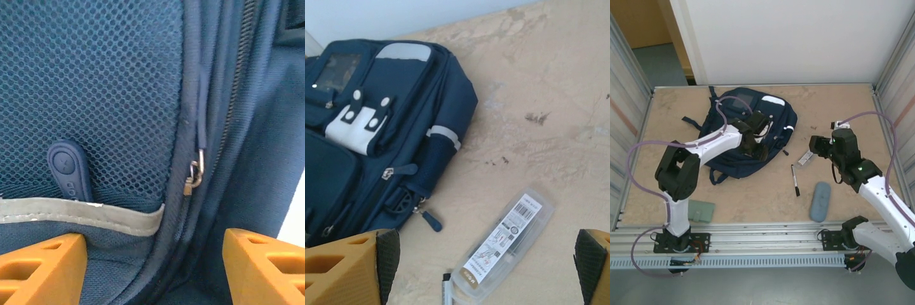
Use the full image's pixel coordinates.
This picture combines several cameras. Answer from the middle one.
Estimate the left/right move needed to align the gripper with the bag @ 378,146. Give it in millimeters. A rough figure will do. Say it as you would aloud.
one hundred forty-one millimetres to the left

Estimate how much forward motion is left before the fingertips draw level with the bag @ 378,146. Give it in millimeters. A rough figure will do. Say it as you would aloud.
two hundred twenty-one millimetres

